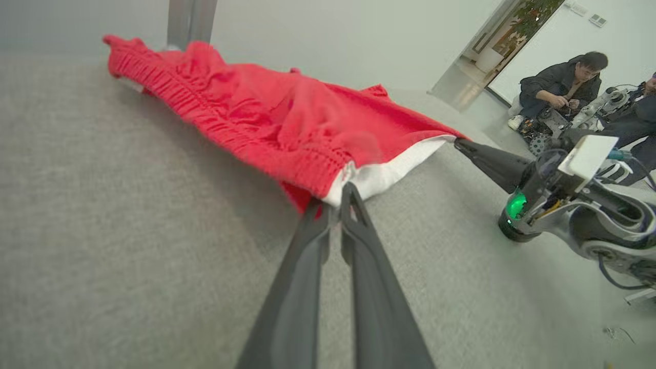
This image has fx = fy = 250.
Depth-wise, which is further back, the spot at (84, 191) or the spot at (531, 311)? Answer in a sentence.
Answer:
Of the spot at (84, 191) and the spot at (531, 311), the camera is farther from the spot at (531, 311).
Tell me if the spot at (392, 225) is beyond 10 in from the camera. Reply YES or NO.
Answer:
NO
Tell me if the spot at (374, 13) is nearer to the camera than 40 in. Reply YES or NO.
Answer:
YES
distance camera the spot at (471, 33)
Measure in inches. Answer in a sentence.
Answer:
The estimated depth of the spot at (471, 33) from the camera is 33.9 in.
how far away is the spot at (275, 22) from the camera in this shot
Measure in inches. Answer in a sentence.
Answer:
From the look of it, the spot at (275, 22) is 19.9 in from the camera.
distance camera the spot at (421, 212)
Measure in inches. Answer in a sentence.
Answer:
The distance between the lens and the spot at (421, 212) is 9.7 in.
